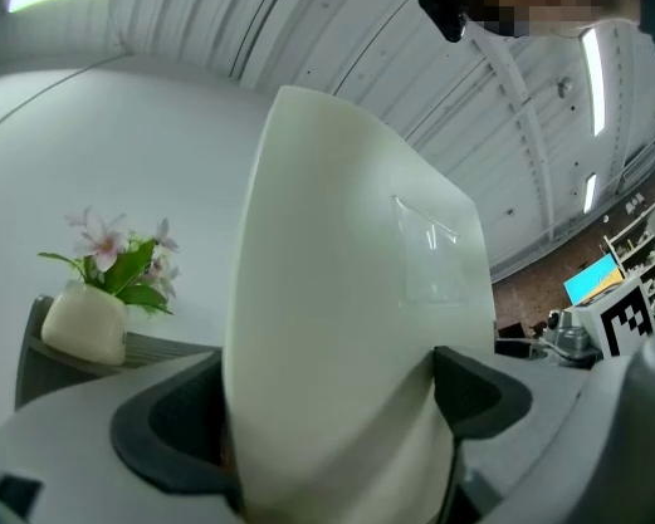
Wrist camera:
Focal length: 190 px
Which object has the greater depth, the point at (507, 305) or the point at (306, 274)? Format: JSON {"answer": "point at (507, 305)"}
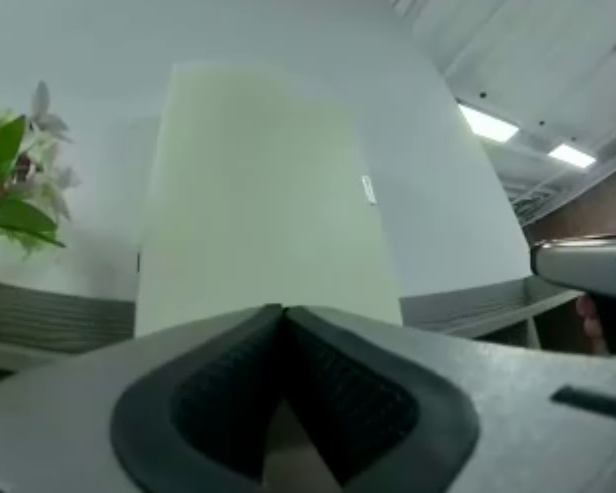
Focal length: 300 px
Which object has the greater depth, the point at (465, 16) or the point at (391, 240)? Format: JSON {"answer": "point at (465, 16)"}
